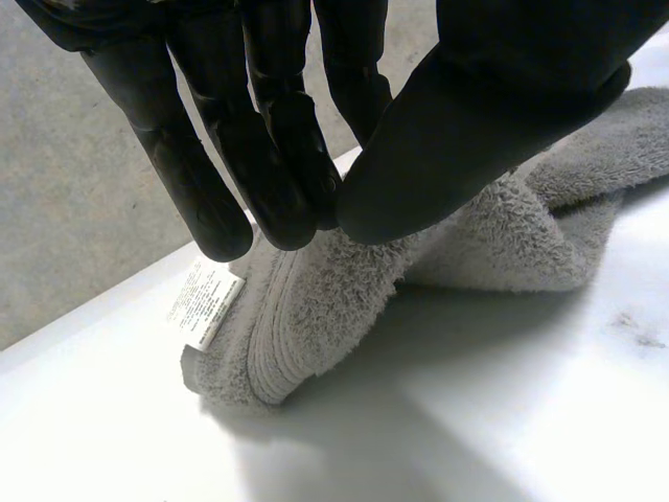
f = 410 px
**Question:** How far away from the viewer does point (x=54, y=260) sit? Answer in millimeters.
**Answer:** 654 millimeters.

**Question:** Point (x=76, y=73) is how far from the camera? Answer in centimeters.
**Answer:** 61.8 centimeters.

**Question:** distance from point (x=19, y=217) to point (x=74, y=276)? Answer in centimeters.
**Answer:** 11.9 centimeters.

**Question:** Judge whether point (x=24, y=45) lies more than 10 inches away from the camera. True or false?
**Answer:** True.

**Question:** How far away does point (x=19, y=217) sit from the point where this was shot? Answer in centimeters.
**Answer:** 62.2 centimeters.

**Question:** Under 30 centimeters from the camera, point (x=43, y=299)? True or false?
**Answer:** False.

